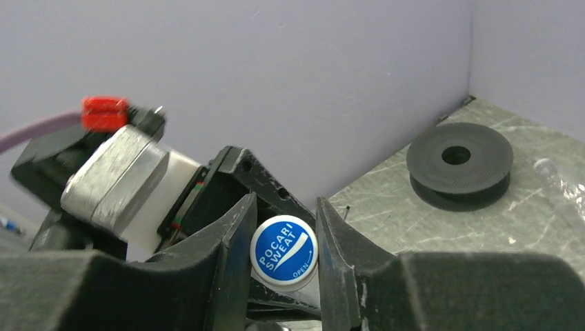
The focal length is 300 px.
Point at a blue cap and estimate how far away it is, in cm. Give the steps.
Location: (283, 247)
Edges: (284, 215), (284, 291)
Size in pixels = 291 - 215 = 76 px
Real size: about 3.0 cm
Distance from the camera = focal length * real size / size in pixels = 300 * 3.0 / 76 = 11.8 cm
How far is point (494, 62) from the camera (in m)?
0.698
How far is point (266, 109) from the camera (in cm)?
60.0
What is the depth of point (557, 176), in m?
0.578
